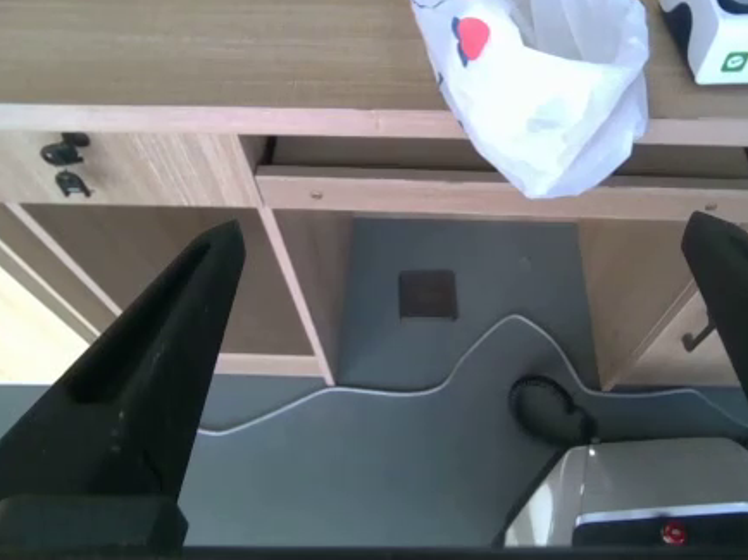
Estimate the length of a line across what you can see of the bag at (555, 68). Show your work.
Physical size: about 13.6 cm
Opposite edges: (435, 68), (642, 68)
Size in pixels = 642 - 435 = 207 px
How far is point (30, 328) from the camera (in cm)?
80.4
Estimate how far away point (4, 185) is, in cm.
55.0
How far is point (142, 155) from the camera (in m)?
0.505
